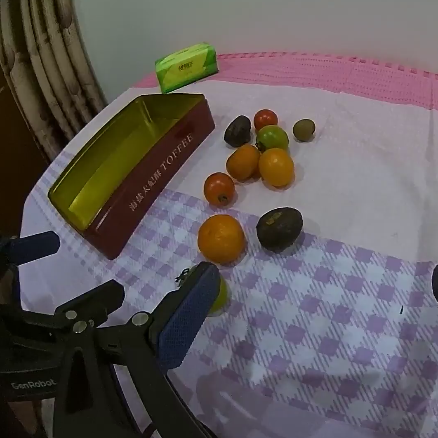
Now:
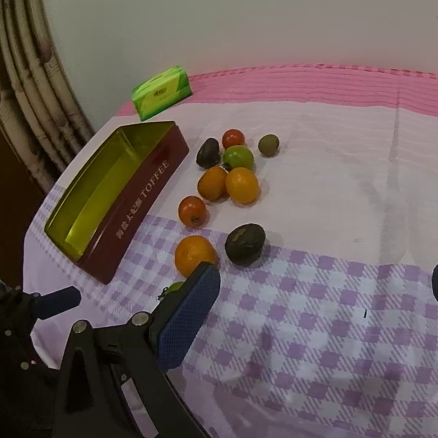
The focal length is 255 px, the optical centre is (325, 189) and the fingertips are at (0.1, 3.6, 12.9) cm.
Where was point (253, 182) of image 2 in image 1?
[289, 165]
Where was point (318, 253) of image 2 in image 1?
[355, 245]
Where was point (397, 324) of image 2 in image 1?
[435, 322]
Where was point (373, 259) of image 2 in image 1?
[410, 255]
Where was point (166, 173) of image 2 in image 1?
[188, 148]
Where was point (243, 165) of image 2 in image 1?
[279, 146]
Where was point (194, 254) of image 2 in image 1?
[223, 235]
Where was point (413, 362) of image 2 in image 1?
out of view
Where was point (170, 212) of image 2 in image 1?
[192, 188]
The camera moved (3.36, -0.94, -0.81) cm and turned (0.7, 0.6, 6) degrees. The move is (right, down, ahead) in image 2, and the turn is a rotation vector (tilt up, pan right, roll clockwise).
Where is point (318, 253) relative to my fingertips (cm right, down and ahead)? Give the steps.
In image 1: (355, 245)
Lens distortion: small
Without the rotation = (355, 245) rotated by (-0.7, -0.6, -6) degrees = (358, 245)
Disparity in x = 358 - 318 = 40 px
Pixels from centre = 358 - 325 = 33 px
Depth = (focal length * move right - pixels from centre * move ahead) / disparity = (255 * 3.36 - 33 * (-0.81)) / 40 = (856.8 - (-26.73)) / 40 = 883.53 / 40 = 22.1 cm
Right of the camera ~ -0.6 cm
Down from the camera ~ 5.7 cm
Offset = (right, down, depth) - fingertips = (-0.6, 5.7, 22.1) - (0.1, 3.6, 12.9) = (-0.7, 2.1, 9.2) cm
Between the fingers? no
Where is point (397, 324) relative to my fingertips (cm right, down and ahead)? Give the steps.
In image 1: (435, 322)
Lens distortion: too large to triangulate
Estimated depth ~ 15.8 cm
Right of the camera ~ 5.1 cm
Down from the camera ~ 9.6 cm
Offset = (right, down, depth) - fingertips = (5.1, 9.6, 15.8) - (0.1, 3.6, 12.9) = (5.0, 6.0, 2.9) cm
Between the fingers? no
